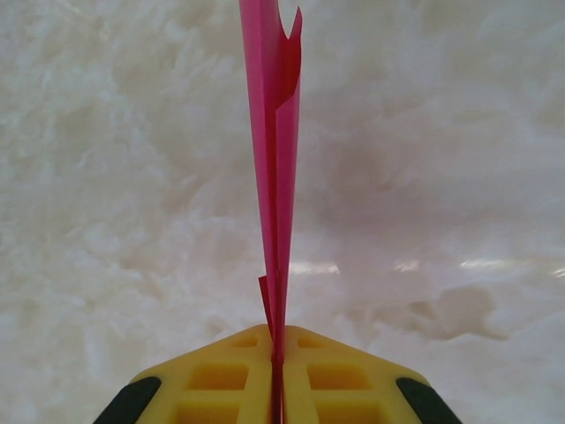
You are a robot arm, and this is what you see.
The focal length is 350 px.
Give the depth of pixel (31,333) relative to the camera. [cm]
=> 31.8 centimeters.
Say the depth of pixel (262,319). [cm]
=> 22.4 centimeters.
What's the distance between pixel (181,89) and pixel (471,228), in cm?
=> 22.0 centimeters.
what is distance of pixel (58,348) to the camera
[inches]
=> 11.9 inches.
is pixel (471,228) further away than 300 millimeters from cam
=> No.
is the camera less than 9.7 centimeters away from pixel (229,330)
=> No.
